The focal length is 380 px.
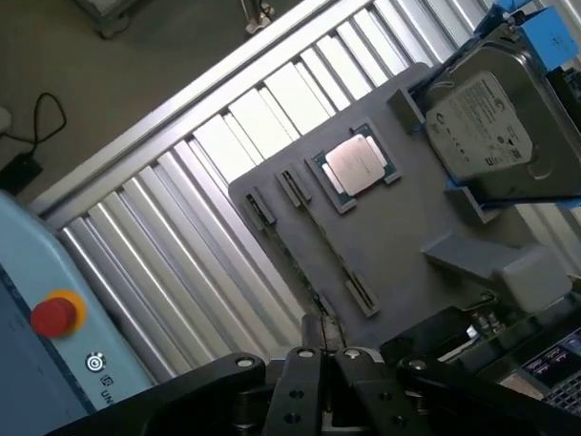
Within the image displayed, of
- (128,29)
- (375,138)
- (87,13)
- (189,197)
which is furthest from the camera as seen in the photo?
(128,29)

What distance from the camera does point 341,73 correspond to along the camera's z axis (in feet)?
1.10

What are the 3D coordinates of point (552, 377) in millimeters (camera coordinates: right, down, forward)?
(206, 125, 292)

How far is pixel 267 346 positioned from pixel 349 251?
116mm

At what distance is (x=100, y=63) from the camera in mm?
1180

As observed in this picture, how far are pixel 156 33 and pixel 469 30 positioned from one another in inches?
43.09

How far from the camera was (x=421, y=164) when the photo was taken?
0.33m

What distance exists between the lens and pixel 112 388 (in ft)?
1.01

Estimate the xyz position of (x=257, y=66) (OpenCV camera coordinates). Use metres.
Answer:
(-0.030, -0.136, 0.338)

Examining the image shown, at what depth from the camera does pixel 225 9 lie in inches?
45.72

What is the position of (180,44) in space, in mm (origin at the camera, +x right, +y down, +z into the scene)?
(-342, -542, 1167)

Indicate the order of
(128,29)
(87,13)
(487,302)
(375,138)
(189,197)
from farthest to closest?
(128,29) → (87,13) → (189,197) → (375,138) → (487,302)

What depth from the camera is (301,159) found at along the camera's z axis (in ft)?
1.09

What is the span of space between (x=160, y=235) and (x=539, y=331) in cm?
34.8

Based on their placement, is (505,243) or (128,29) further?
(128,29)

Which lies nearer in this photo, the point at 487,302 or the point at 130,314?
the point at 487,302

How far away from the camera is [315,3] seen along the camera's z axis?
0.33 metres

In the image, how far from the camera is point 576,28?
33.5 centimetres

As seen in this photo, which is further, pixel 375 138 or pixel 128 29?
pixel 128 29

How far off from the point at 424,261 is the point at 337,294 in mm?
82

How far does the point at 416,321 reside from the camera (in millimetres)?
334

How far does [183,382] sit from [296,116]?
0.916ft

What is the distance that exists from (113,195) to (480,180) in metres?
0.31
